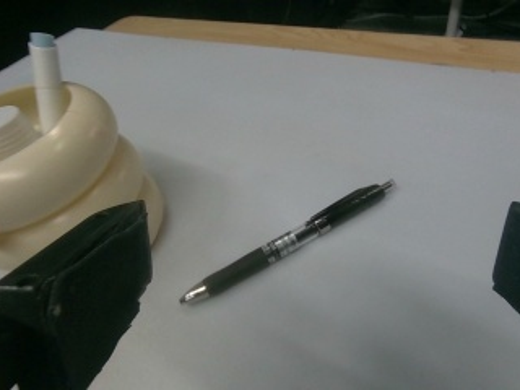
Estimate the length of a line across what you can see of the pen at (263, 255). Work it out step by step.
Actual size ≈ 14.8 cm
Edges: (183, 303), (392, 181)
Apparent size = sqrt((392 - 183)^2 + (303 - 181)^2) = 242 px
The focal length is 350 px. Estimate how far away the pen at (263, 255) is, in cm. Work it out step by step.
Depth = focal length * actual size / apparent size = 350 * 14.8 / 242 = 21.4 cm
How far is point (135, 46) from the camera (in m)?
0.472
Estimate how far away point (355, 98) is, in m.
0.313
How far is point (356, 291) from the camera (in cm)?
19.2
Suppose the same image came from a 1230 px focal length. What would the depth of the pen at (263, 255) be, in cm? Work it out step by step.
Depth = focal length * actual size / apparent size = 1230 * 14.8 / 242 = 75.2 cm
